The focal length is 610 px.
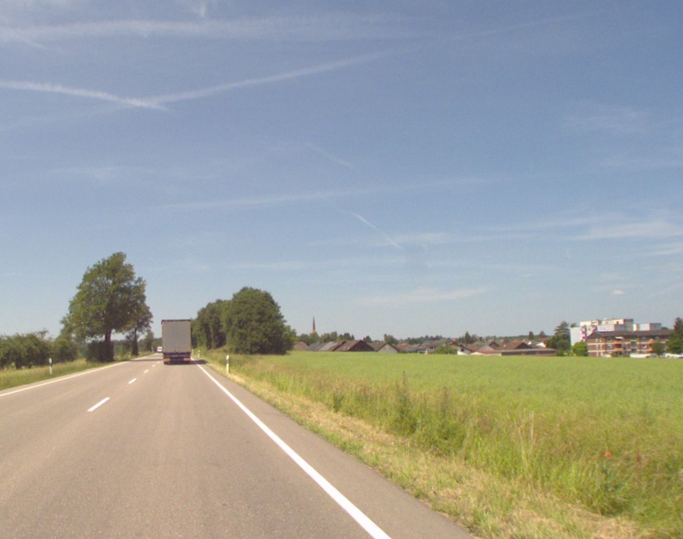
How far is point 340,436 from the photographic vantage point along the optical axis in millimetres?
10126

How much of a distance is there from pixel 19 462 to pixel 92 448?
4.57ft

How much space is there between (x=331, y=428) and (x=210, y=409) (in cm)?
431

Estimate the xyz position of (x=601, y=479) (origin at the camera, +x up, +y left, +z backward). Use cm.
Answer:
(-226, -265, -737)

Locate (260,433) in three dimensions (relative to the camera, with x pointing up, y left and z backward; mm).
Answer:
(-2797, 1404, -10450)

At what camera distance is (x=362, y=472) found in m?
7.46

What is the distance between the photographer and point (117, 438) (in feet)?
31.7

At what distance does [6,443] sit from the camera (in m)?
8.62

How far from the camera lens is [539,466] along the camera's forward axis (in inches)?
331

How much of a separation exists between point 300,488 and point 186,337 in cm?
4677

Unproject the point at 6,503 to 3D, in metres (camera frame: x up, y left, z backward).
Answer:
(-2.25, 3.24, -5.22)

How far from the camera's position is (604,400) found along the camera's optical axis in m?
13.9

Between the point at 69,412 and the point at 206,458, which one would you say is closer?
the point at 206,458

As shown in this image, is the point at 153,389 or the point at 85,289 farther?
the point at 85,289

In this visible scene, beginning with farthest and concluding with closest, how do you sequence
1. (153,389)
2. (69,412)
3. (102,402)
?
(153,389) > (102,402) > (69,412)

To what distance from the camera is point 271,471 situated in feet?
24.3

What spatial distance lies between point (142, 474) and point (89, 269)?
7134 centimetres

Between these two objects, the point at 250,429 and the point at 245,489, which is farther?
the point at 250,429

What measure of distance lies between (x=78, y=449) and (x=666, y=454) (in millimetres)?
8070

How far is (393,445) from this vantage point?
1011 centimetres

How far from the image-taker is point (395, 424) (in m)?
12.7

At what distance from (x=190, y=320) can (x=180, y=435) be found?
42.5m

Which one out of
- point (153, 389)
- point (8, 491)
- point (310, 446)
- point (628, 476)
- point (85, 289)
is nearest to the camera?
point (8, 491)
